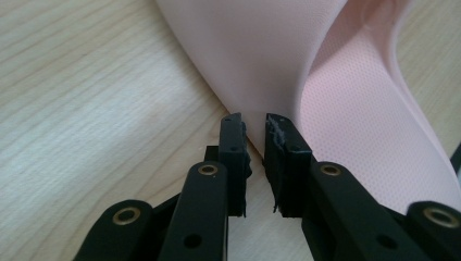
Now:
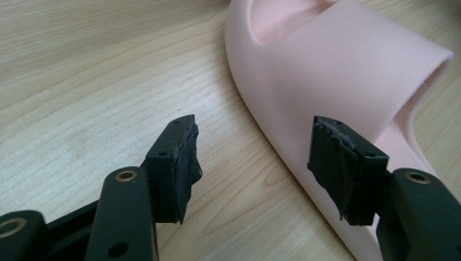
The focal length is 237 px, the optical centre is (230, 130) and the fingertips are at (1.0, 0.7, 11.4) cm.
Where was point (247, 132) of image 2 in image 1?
[182, 74]
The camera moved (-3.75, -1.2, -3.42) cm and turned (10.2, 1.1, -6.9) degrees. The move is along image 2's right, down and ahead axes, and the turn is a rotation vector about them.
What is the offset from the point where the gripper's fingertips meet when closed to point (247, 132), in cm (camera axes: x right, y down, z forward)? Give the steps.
Match in image 1: (182, 74)
Lens distortion: small
Without the rotation = (182, 74) rotated by (-10.2, -1.1, 6.9) degrees = (183, 112)
Parallax in x = 183 - 247 = -64 px
Pixels from centre = 183 - 230 = -47 px
Depth = (focal length × move right - pixels from centre × move ahead) / parallax = (237 × (-3.75) - (-47) × (-3.42)) / (-64) = (-888.75 - 160.74) / (-64) = -1049.49 / (-64) = 16.4 cm
Right of the camera = (x - centre x) × depth / focal length = (247 - 230) × 16.4 / 237 = 1.2 cm
Down from the camera = (y - centre y) × depth / focal length = (132 - 130) × 16.4 / 237 = 0.1 cm
From the fingertips = (right, down, depth) - fingertips = (1.2, 0.1, 16.4) - (1.0, 0.7, 11.4) = (0.2, -0.6, 5.0) cm
If I closed now, would that point be between the fingertips? no
